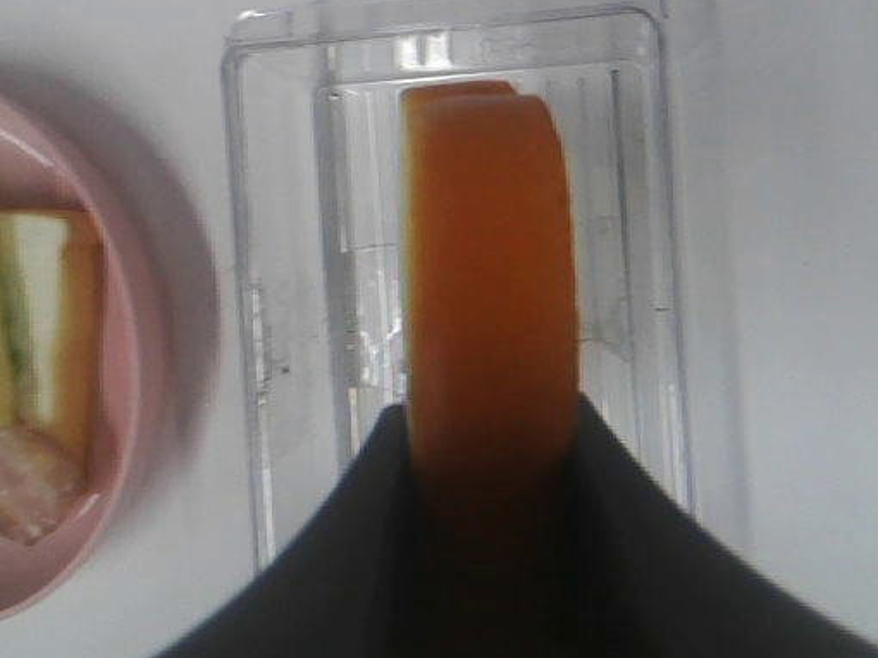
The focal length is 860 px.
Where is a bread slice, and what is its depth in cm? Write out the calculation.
Pixel: (52, 247)
Endpoints: (47, 211), (70, 453)
Size in pixels = √((70 − 47)² + (453 − 211)²) = 243 px
True size ≈ 8.8 cm
Depth = focal length × true size / size in pixels = 860 × 8.8 / 243 = 31.1 cm
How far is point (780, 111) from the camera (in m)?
0.265
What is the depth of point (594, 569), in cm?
8.2
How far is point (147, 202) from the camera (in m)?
0.322
